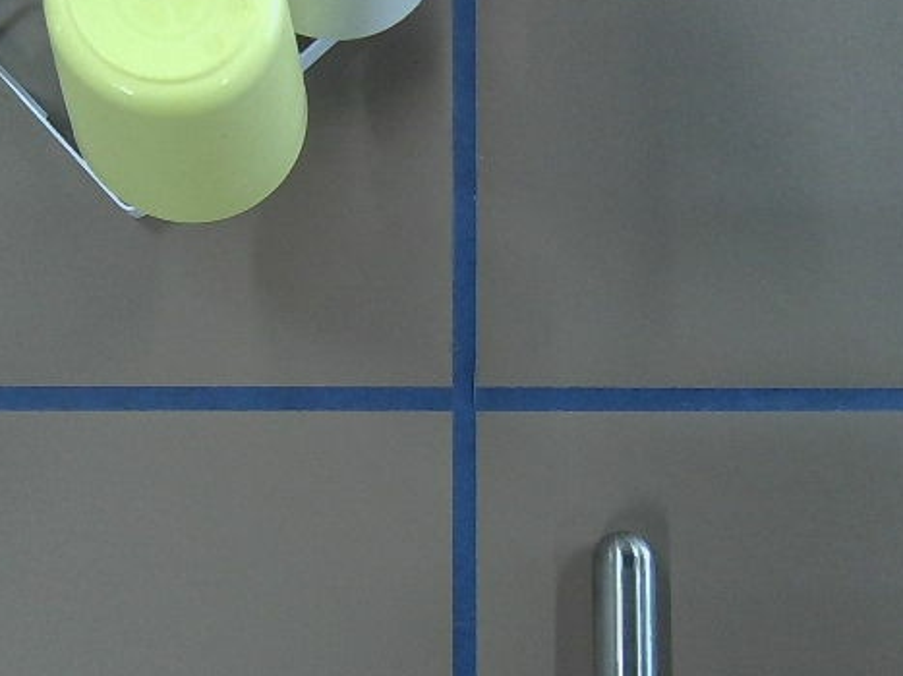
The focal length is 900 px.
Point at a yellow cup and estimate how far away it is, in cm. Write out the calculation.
Location: (171, 31)
Endpoints: (65, 94), (296, 48)
Size in the image = √((296 - 65)² + (94 - 48)²) = 236 px
Real size ≈ 6.0 cm
Distance = focal length × real size / size in the image = 900 × 6.0 / 236 = 22.9 cm
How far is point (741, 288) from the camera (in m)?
0.38
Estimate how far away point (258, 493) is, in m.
0.37
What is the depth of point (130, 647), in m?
0.37
